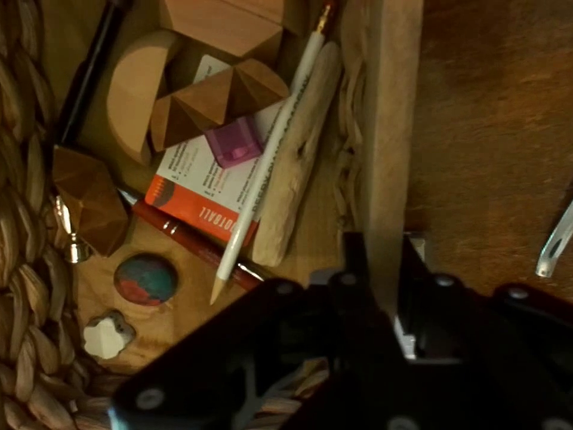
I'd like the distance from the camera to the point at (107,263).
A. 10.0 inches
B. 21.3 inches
A
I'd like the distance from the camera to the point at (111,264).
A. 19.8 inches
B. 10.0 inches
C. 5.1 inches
B
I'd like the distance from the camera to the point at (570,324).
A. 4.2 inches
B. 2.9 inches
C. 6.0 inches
A
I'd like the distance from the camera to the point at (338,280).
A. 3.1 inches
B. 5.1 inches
B
